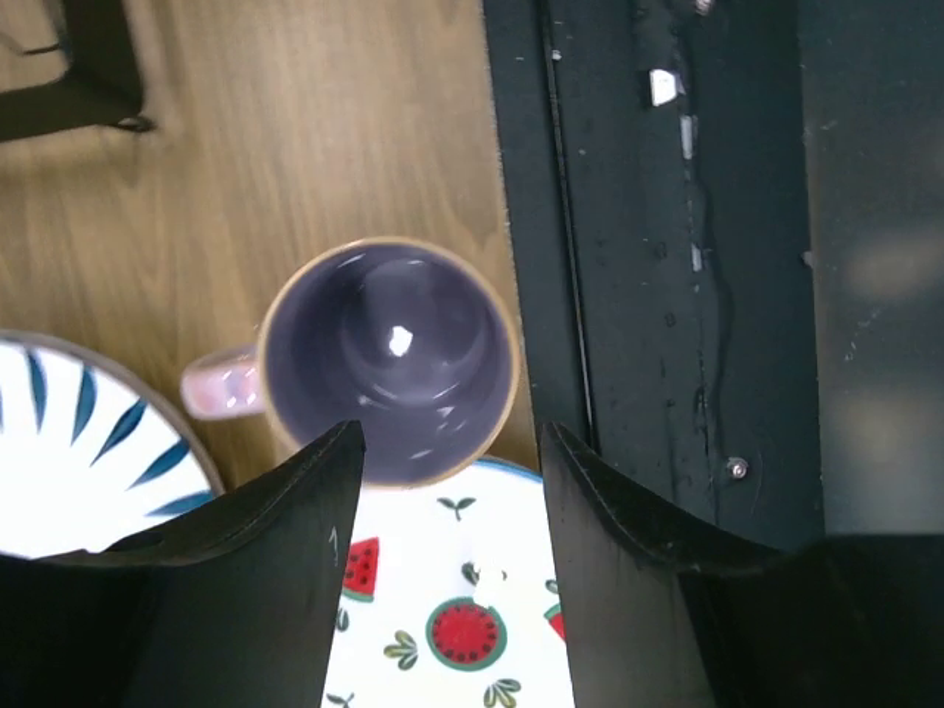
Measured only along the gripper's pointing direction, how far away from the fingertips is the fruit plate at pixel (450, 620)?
6 mm
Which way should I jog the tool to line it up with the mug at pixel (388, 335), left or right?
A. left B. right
A
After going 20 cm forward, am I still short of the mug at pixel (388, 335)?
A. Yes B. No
B
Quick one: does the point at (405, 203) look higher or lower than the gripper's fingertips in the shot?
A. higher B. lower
A
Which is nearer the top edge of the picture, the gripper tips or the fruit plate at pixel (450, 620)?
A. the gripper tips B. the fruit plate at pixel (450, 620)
A
